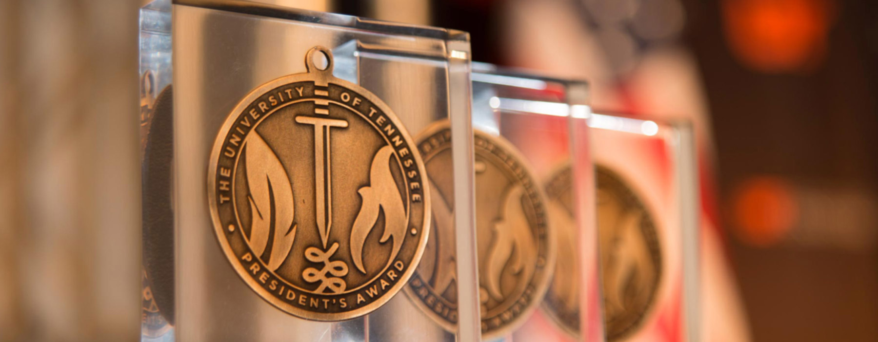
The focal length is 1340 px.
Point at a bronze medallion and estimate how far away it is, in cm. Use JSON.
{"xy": [319, 194], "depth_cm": 40.8}
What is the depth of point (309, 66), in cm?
41.2
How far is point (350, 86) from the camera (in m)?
0.420
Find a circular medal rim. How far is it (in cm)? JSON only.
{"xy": [220, 230], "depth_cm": 38.9}
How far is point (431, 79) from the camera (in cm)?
44.1
